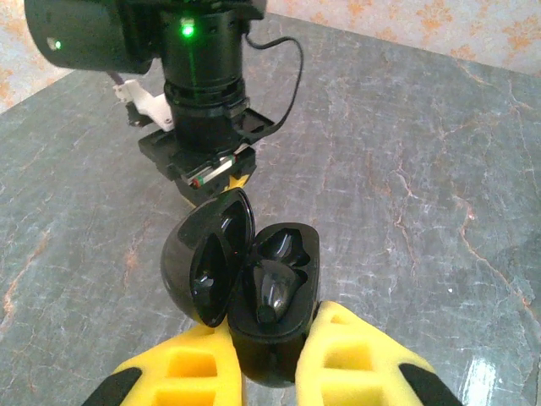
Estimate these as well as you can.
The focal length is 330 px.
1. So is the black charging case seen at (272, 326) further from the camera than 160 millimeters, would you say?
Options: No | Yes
No
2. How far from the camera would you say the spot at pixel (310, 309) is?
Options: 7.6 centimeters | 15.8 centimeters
7.6 centimeters
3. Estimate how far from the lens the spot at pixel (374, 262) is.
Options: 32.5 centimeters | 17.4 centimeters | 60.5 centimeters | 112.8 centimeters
32.5 centimeters
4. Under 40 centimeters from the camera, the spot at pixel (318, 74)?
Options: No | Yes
No
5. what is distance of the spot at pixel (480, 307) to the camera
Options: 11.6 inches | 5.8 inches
11.6 inches
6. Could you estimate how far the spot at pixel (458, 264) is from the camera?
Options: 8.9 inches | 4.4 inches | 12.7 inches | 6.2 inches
12.7 inches
